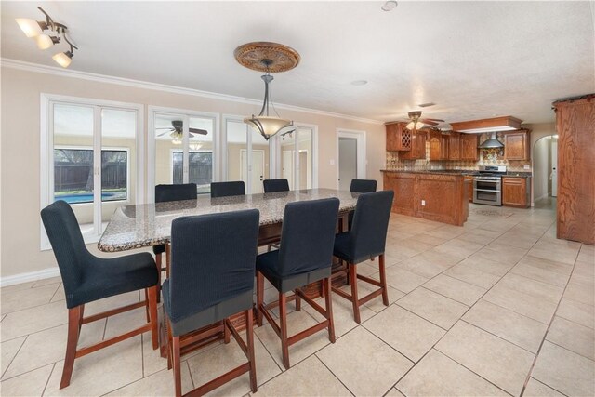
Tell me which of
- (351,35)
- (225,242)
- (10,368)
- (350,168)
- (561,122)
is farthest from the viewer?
(350,168)

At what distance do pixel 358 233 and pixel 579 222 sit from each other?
170 inches

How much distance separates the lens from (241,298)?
4.41 ft

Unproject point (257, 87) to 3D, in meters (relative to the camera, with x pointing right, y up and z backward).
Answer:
(-0.56, 1.57, -3.50)

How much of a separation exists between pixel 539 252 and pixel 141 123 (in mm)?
5698

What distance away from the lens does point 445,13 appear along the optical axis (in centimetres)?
181

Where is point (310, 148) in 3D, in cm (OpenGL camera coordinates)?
(28, 105, -518)

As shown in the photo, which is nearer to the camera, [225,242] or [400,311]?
[225,242]

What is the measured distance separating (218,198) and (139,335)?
132 centimetres

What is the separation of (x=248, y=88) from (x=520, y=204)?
7462 mm

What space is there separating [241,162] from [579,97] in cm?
570

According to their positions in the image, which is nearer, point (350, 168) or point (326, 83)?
point (326, 83)

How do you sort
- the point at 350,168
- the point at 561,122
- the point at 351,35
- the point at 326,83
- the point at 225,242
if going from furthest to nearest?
the point at 350,168 > the point at 561,122 > the point at 326,83 > the point at 351,35 > the point at 225,242

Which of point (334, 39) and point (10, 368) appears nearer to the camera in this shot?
point (10, 368)

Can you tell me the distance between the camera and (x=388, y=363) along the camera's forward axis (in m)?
1.54

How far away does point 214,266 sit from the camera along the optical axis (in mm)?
1204

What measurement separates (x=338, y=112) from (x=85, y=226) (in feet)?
15.4

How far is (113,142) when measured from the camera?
335 centimetres

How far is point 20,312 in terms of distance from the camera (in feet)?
6.84

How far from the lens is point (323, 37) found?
213 cm

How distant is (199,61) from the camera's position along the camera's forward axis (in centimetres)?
262

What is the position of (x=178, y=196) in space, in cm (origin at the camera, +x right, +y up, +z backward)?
(-131, 2, -272)

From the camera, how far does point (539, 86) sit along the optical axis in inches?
134
